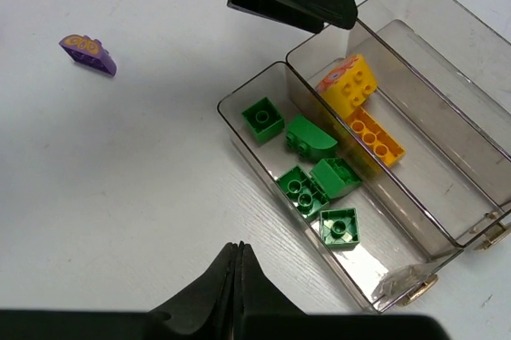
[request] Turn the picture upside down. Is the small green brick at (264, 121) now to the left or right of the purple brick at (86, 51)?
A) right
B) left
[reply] B
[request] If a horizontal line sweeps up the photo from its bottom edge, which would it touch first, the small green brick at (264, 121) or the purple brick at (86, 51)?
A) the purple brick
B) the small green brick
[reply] B
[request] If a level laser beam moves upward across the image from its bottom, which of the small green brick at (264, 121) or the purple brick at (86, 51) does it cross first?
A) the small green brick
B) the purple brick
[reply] A
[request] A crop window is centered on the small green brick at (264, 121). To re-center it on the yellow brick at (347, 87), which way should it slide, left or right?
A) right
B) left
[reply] A
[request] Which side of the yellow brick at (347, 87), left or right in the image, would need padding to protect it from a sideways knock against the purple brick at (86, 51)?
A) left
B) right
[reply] A
